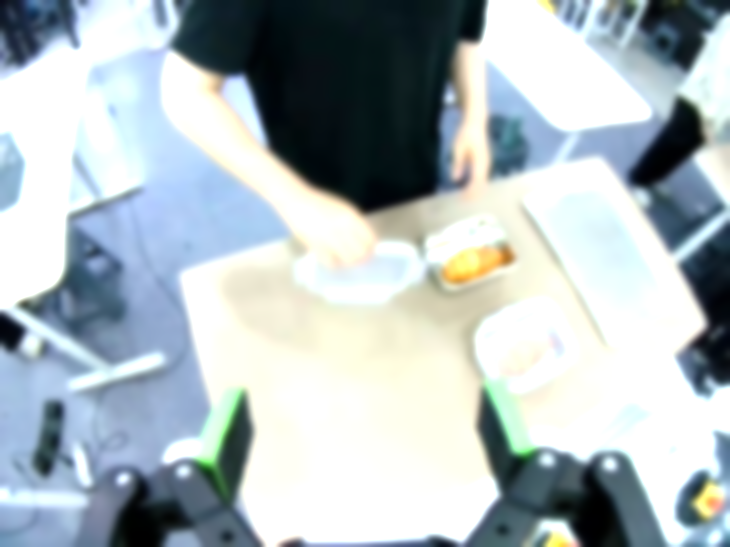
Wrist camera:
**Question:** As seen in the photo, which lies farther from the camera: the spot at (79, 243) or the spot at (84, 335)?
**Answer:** the spot at (84, 335)

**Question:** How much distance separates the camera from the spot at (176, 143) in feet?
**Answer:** Somewhere near 7.0 feet.

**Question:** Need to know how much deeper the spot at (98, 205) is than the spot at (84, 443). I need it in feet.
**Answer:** That's about 1.7 feet.

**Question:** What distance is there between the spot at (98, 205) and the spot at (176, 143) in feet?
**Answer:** Just about 1.9 feet.

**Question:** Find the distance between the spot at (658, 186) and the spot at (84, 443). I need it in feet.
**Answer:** Looks like 11.8 feet.

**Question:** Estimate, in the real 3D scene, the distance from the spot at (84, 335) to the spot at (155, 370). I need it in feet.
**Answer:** About 1.4 feet apart.

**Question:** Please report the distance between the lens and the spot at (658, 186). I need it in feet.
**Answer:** Estimated at 7.5 feet.

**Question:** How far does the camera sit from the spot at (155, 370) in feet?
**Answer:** I'd say 5.1 feet.

